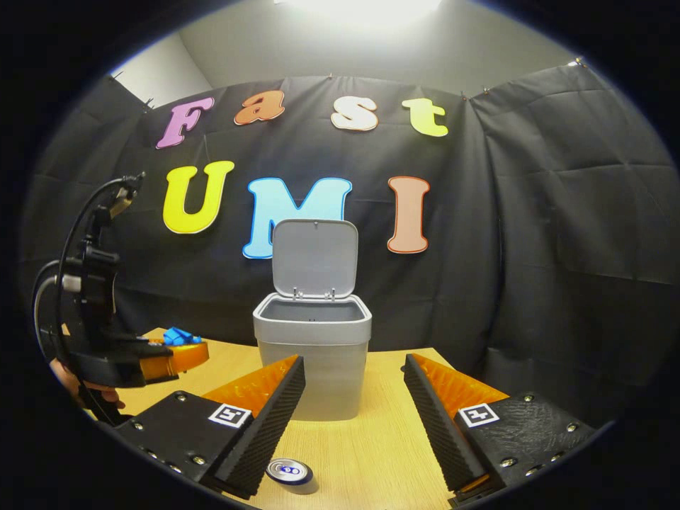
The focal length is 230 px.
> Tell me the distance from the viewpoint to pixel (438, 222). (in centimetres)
~77.4 centimetres
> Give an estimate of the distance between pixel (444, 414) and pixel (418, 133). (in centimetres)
~98.5 centimetres
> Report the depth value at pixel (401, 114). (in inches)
~29.9 inches
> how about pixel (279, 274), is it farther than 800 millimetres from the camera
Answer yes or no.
no
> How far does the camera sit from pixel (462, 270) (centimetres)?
~75.4 centimetres
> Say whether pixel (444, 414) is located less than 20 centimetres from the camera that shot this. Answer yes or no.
yes
